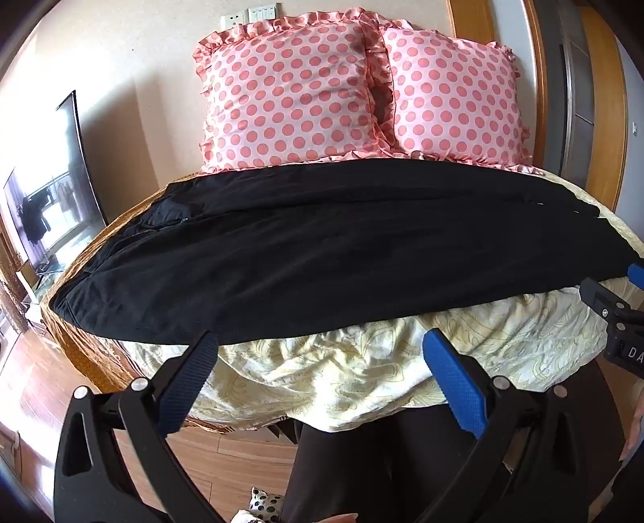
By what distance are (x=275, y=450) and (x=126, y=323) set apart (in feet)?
2.61

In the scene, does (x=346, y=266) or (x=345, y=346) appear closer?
(x=345, y=346)

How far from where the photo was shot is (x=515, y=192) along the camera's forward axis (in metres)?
0.29

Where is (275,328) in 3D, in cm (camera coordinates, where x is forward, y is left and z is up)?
(15.8, 3.1, -4.4)

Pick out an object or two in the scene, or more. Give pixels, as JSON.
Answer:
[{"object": "TV", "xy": [52, 193]}]

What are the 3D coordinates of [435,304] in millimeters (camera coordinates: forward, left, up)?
(154, -78, -28)

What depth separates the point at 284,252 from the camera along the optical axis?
22.7 centimetres

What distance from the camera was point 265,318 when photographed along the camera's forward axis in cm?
16.3

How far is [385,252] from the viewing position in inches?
8.32

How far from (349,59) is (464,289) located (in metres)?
0.58

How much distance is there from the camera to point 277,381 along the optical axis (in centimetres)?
17.7

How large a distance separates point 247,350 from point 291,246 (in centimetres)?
10.9

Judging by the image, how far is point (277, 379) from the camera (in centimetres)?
17.5

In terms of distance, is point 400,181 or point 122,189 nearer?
point 400,181

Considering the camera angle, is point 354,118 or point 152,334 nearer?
point 152,334

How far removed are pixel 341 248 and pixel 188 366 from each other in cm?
16.7

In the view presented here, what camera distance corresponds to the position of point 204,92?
53.1cm

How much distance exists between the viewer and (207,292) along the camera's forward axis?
0.19 metres
